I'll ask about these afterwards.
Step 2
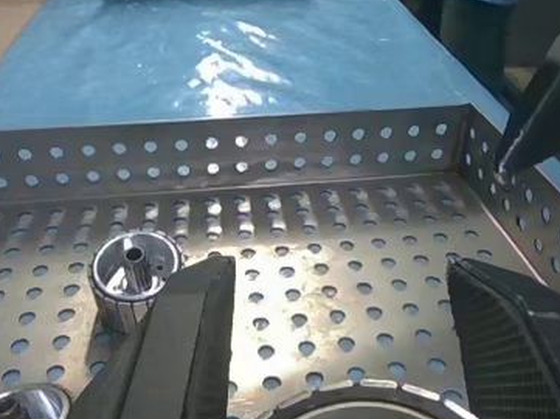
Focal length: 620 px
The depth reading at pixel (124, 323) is 23.0 cm.
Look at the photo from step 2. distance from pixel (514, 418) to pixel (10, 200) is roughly 27.8 cm
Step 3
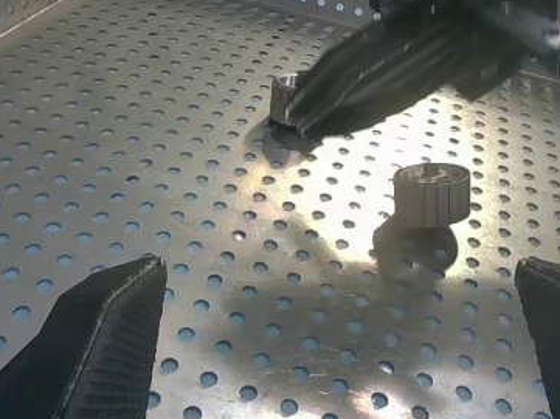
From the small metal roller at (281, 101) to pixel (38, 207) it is 14.1 cm.
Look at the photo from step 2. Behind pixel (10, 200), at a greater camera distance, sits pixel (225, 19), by 26.4 cm.
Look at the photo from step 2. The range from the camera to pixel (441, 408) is 7.7 cm.
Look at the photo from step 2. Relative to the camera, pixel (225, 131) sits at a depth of 31.0 cm.
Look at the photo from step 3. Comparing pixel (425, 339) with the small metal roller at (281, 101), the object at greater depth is the small metal roller at (281, 101).
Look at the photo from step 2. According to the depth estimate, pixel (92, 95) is 41.9 cm from the camera.
